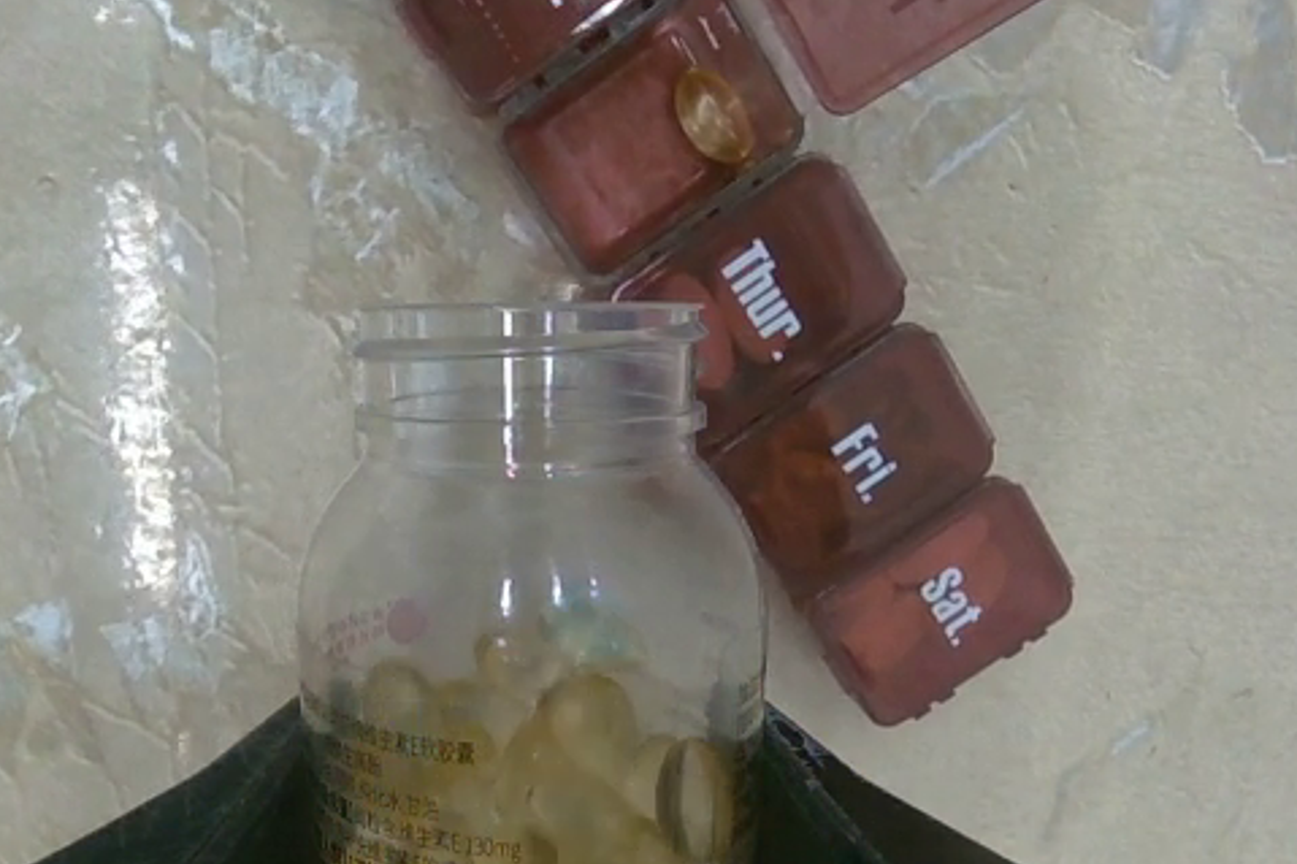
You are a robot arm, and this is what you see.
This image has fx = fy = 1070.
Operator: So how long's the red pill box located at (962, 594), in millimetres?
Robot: About 40 millimetres.
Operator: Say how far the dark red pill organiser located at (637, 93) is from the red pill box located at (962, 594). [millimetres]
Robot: Just about 90 millimetres.
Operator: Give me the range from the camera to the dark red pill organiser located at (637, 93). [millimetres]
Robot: Somewhere near 147 millimetres.
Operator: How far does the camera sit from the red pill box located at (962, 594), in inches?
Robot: That's 6.6 inches.
